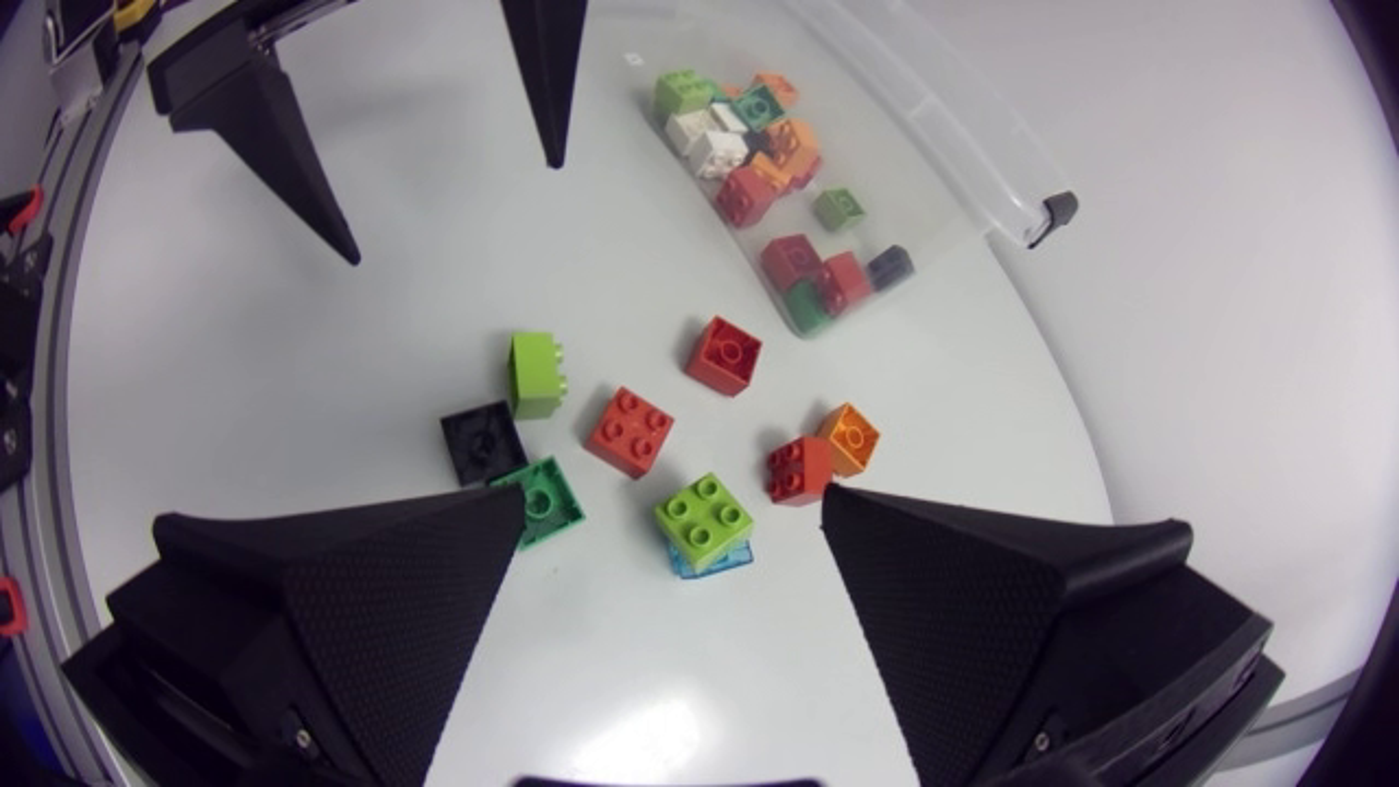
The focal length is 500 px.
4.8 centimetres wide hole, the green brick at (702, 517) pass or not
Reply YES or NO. YES
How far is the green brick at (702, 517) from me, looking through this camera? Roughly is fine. Maybe 21 centimetres.
